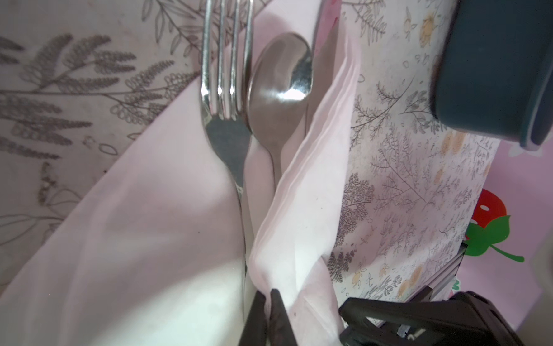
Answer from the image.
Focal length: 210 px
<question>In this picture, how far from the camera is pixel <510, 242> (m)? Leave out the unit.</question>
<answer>0.462</answer>
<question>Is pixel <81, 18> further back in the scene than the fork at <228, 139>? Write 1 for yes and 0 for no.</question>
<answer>0</answer>
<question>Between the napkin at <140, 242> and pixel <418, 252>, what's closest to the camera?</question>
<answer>napkin at <140, 242></answer>
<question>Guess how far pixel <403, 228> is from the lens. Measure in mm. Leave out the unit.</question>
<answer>252</answer>
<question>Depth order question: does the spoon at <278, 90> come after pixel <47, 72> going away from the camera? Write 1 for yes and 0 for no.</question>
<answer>1</answer>
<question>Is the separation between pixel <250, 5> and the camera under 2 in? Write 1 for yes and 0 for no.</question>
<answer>0</answer>
